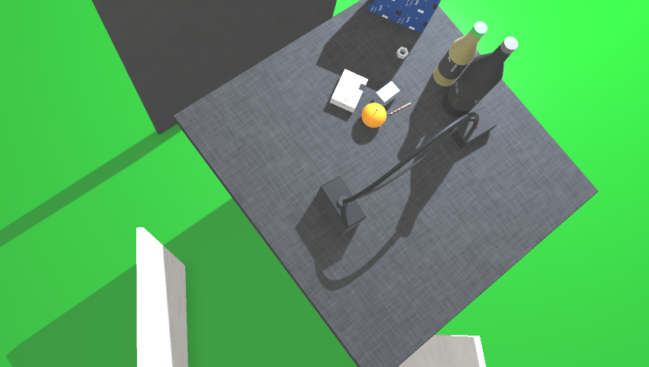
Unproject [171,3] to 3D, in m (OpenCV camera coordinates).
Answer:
(-0.372, -0.438, 1.279)

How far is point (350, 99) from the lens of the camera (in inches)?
50.72

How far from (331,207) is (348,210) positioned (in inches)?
1.71

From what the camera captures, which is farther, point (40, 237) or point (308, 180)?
point (40, 237)

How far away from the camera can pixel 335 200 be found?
1166mm

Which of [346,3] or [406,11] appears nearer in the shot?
[406,11]

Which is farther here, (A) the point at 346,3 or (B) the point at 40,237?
(A) the point at 346,3

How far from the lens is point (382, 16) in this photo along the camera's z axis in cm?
139.2

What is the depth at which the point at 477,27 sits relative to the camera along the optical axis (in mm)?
1149

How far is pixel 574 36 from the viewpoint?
2210mm

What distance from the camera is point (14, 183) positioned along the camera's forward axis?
5.774 feet

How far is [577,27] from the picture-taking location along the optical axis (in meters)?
2.224

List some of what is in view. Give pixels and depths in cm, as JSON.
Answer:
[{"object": "block", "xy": [386, 94], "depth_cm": 129.0}]

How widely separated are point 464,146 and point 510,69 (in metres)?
0.979

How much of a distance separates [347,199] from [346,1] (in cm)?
122.8

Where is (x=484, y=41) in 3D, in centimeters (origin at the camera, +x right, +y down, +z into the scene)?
(65.3, -57.8, 214.6)

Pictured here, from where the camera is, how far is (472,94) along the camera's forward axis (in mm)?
1217

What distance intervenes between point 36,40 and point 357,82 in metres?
1.299
